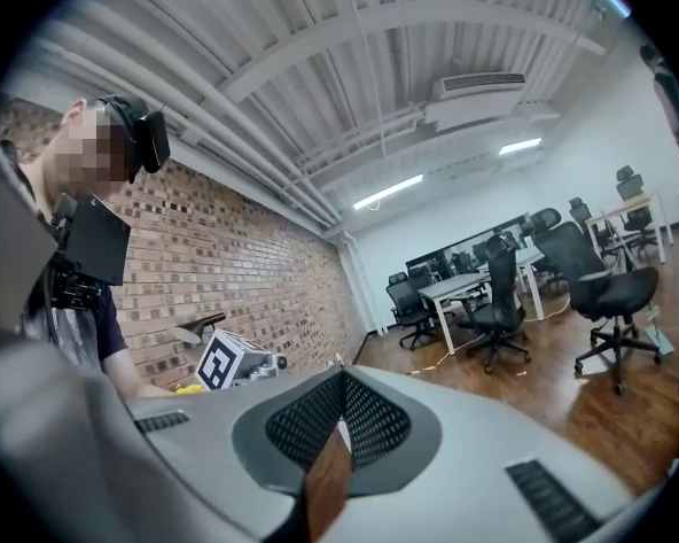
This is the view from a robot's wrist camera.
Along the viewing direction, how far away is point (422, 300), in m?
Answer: 2.830
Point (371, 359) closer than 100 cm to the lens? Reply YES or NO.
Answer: NO.
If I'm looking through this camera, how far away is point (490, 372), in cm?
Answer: 108.0
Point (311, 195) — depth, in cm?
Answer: 230.6
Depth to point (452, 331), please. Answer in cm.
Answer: 233.3
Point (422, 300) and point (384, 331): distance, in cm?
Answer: 122.0
